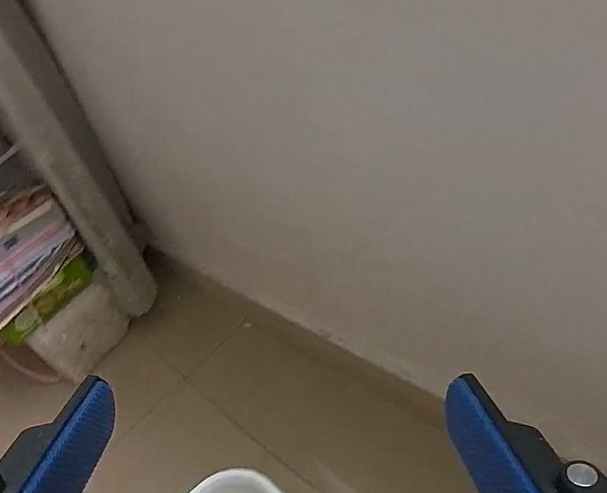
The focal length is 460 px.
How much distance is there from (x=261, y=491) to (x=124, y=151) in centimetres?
66.7

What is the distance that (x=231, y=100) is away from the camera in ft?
1.505

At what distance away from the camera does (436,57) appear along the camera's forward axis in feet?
0.891

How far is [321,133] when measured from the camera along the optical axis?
40.0 cm

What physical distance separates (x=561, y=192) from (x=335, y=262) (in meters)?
0.297

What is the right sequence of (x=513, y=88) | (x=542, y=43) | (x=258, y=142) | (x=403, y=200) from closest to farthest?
(x=542, y=43)
(x=513, y=88)
(x=403, y=200)
(x=258, y=142)

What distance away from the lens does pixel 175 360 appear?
836mm

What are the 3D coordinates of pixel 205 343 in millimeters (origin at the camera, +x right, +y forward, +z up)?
(-188, 846, -186)

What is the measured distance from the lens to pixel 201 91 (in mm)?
486

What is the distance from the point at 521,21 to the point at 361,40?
0.400 feet

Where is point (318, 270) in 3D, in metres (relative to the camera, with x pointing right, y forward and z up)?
(0.018, 0.565, -0.030)

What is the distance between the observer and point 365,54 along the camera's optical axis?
1.015ft

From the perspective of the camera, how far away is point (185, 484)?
2.049ft

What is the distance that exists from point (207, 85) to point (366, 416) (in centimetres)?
49.4

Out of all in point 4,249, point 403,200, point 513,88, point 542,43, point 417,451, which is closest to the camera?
point 542,43

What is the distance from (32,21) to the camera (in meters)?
0.699

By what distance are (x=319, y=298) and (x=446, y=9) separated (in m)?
0.432

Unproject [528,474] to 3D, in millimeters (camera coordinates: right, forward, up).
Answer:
(42, 69, -42)

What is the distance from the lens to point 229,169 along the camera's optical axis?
1.827 ft

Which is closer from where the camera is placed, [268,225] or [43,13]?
[268,225]

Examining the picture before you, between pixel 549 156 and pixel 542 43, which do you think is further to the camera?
pixel 549 156

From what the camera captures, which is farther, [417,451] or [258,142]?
[417,451]

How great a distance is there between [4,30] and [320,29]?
25.20 inches
